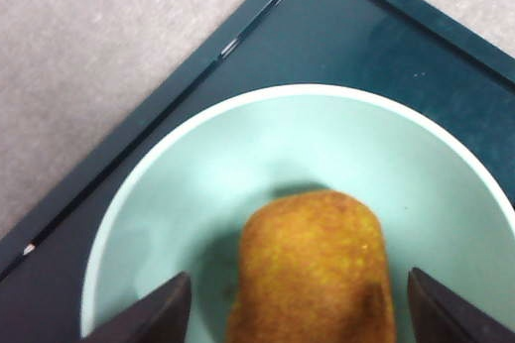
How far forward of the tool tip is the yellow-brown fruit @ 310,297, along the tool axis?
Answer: 5 millimeters in the pointing direction.
